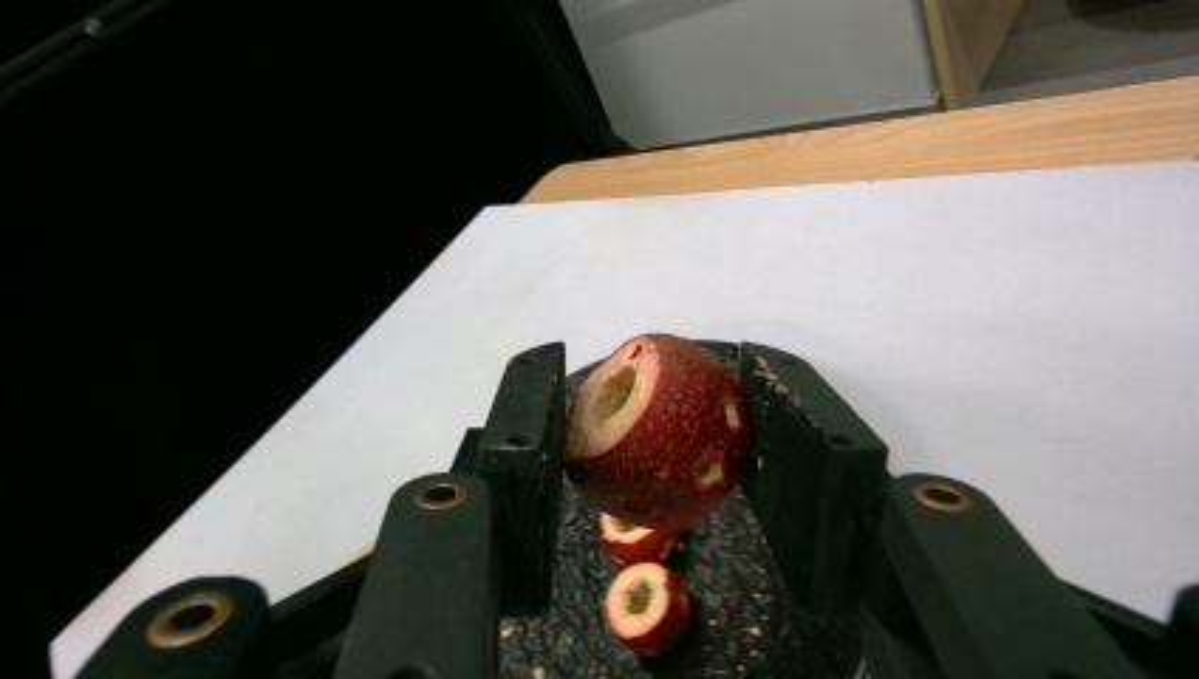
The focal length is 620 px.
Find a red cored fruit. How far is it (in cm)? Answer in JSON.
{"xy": [660, 417], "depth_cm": 8.8}
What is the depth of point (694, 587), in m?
0.220
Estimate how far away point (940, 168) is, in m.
0.351
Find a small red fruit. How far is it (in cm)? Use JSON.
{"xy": [646, 601], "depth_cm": 21.0}
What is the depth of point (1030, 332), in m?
0.231
